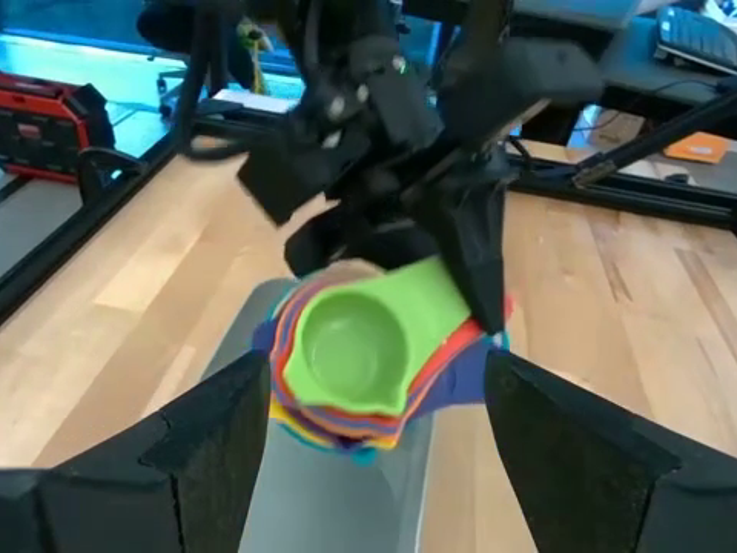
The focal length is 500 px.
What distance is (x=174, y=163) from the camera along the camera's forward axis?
0.609 meters

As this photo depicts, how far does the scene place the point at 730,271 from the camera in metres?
0.589

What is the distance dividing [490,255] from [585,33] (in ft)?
2.802

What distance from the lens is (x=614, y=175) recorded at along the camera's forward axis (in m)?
0.686

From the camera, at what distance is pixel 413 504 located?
1.051 feet

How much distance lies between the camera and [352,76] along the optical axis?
0.772 feet

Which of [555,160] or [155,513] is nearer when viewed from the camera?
[155,513]

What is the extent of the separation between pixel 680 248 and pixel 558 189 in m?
0.154

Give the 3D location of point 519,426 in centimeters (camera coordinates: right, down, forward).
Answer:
(2.7, 2.7, 9.1)

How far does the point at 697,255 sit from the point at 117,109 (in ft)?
9.098

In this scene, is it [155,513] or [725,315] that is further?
[725,315]

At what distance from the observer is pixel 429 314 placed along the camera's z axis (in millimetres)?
234

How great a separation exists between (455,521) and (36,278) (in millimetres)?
387

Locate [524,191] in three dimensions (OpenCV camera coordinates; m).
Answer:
(0.200, -0.111, 0.662)

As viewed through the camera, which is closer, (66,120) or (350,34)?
(350,34)

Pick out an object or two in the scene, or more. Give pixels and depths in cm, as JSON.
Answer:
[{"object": "stacked handles", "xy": [458, 304], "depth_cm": 24.6}, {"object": "measuring cups", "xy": [353, 352], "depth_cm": 22.4}]

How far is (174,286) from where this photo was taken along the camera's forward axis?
1.452 feet

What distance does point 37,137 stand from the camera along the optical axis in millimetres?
1873
